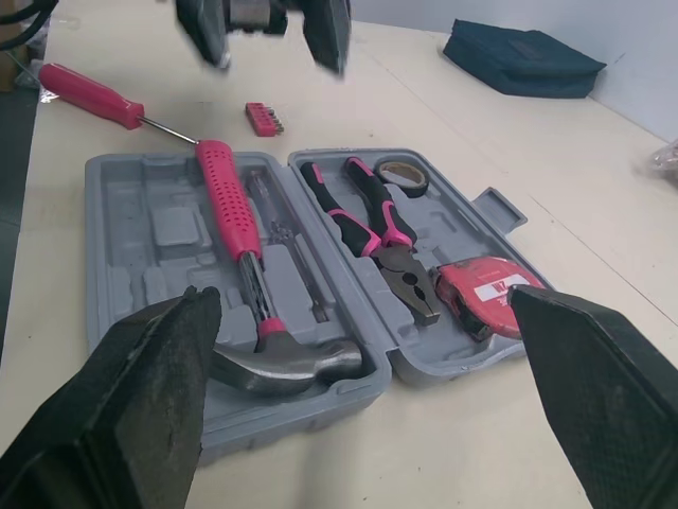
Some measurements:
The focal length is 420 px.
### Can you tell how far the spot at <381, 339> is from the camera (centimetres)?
19.6 centimetres

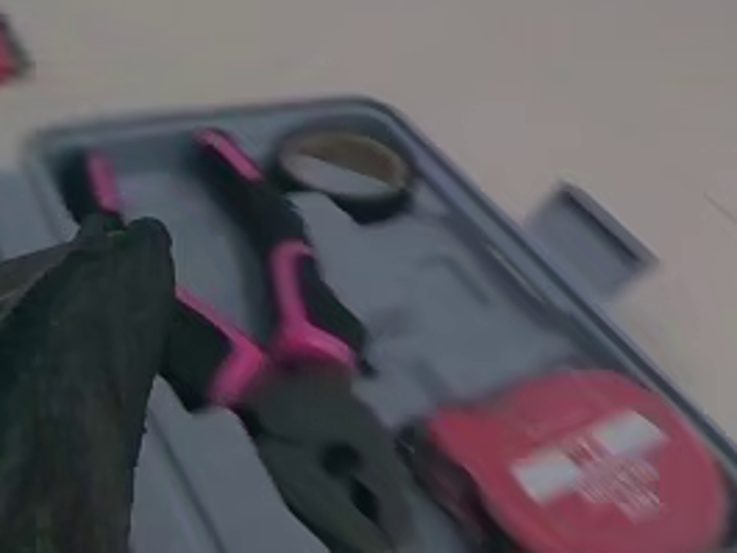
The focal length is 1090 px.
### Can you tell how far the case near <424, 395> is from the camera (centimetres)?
26.1 centimetres

